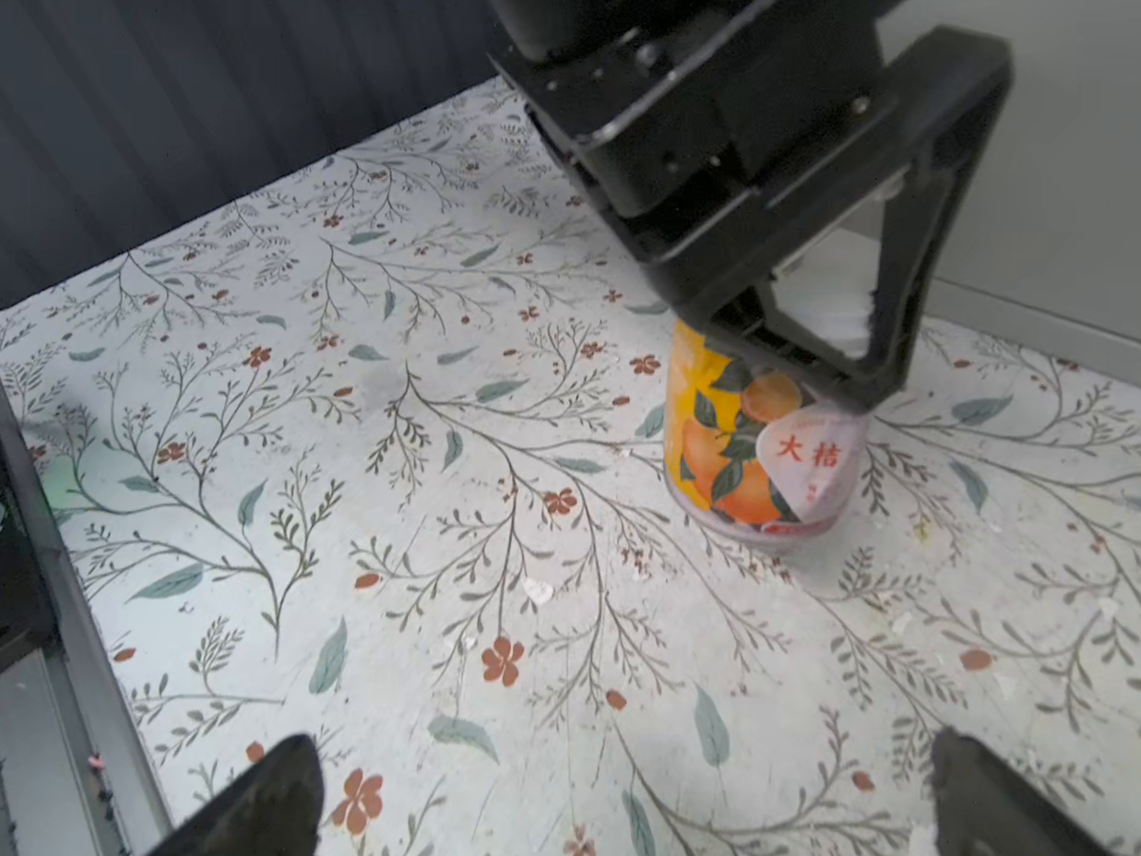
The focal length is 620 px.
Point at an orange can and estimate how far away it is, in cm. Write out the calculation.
Position in the image: (765, 451)
Opposite edges: (665, 411), (848, 499)
Size in pixels = sqrt((848 - 665)^2 + (499 - 411)^2) = 203 px
Actual size ≈ 6.0 cm
Depth = focal length * actual size / size in pixels = 620 * 6.0 / 203 = 18.3 cm
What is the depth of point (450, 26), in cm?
70.2
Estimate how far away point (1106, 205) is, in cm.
26.4
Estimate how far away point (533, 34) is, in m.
0.107
